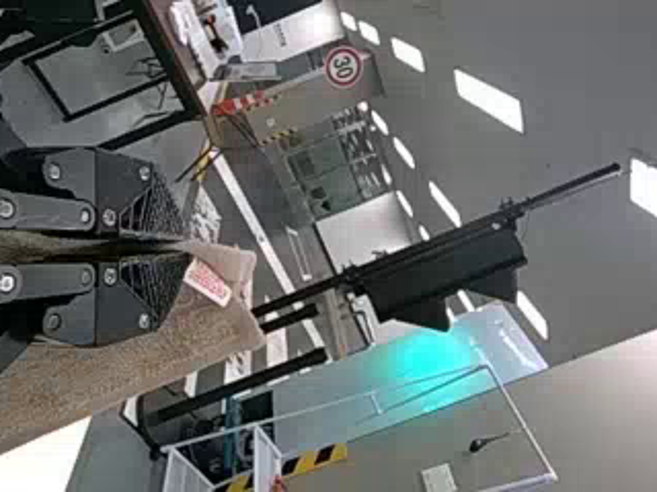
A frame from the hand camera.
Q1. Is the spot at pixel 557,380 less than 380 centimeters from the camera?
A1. yes

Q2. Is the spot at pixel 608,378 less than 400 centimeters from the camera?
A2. yes

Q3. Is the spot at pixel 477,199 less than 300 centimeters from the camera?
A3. no

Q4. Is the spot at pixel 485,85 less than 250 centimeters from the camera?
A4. no

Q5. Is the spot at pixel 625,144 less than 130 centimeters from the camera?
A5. no

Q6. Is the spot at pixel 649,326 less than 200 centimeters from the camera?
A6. no

